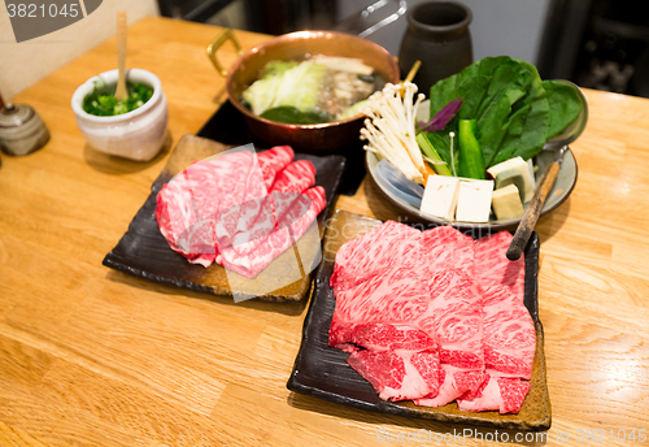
Which one is deeper in the image, the pile of raw beef at (434, 317) or the green leafy vegetable at (504, 108)? the green leafy vegetable
Which one is deeper in the image, the small wooden spoon at (121, 56) or the raw meat platter at (360, 393)? the small wooden spoon
Which one is deeper in the image, the copper hot pot at (296, 52) or the white ceramic bowl at (129, 125)? the copper hot pot
Give your best guess for how wide the pile of raw beef at (434, 317) is. (in cm) No need to be exact. Don't use digits. nineteen centimetres
Ignore everything else; how wide is the raw meat platter at (360, 393)? (in cm) No need to be exact. Don't use digits. twenty-three centimetres
What gripper opening do I need for the white ceramic bowl at (129, 125)? (in cm) No need to be exact. Don't use digits. twelve centimetres
